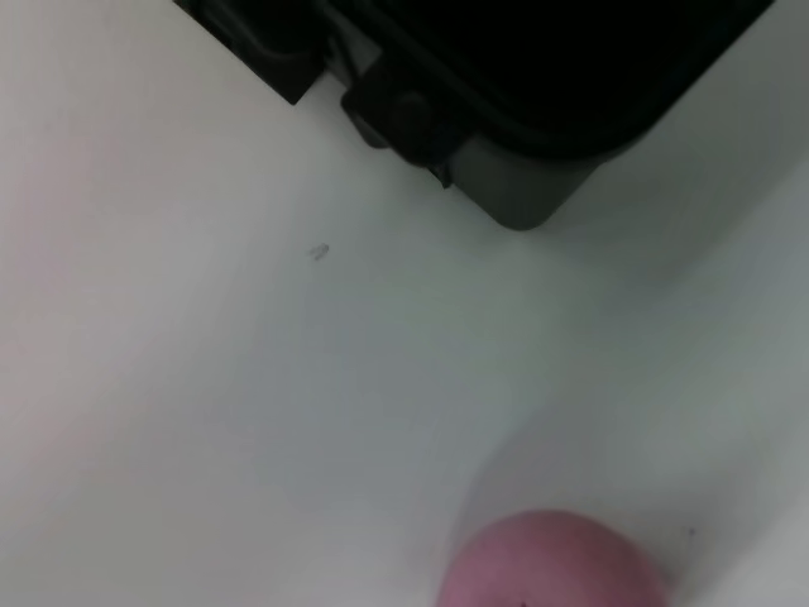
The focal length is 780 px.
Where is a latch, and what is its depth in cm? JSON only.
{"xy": [406, 120], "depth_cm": 12.5}
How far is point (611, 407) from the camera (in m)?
0.21
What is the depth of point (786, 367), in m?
0.21
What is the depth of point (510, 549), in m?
0.20
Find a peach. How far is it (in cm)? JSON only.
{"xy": [550, 562], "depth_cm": 20.1}
